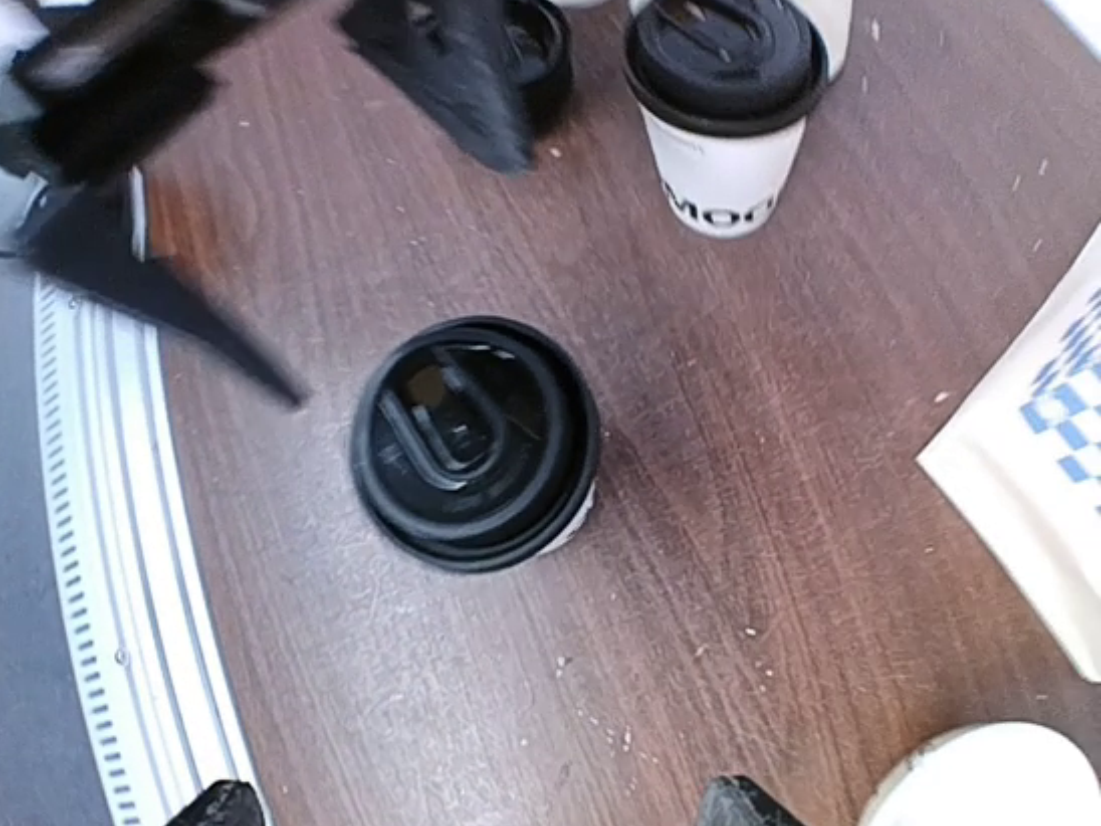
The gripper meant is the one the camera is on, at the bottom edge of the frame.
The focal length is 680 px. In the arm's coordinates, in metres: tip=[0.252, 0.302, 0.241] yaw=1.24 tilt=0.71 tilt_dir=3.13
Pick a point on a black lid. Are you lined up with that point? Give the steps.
Black lid: at (473, 439)
Where the gripper would land if lowered vertically: (604, 693)
Gap right in the picture ≈ -0.028 m
Gap up in the picture ≈ 0.092 m
Picture right, in the arm's axes = (cos(yaw), sin(yaw)) = (cos(1.24), sin(1.24)) = (0.325, 0.946)
Picture up, in the arm's axes = (-sin(yaw), cos(yaw)) = (-0.946, 0.325)
Move = gap right × picture right + gap up × picture up = -0.028 × (0.325, 0.946) + 0.092 × (-0.946, 0.325) = (-0.096, 0.003) m
New position = tip + move = (0.252, 0.302) + (-0.096, 0.003) = (0.156, 0.305) m
Distance to move = √((-0.096)² + 0.003²) = 0.096 m
Lined up (within 0.02 m)? 0.096 ≥ 0.02, so no
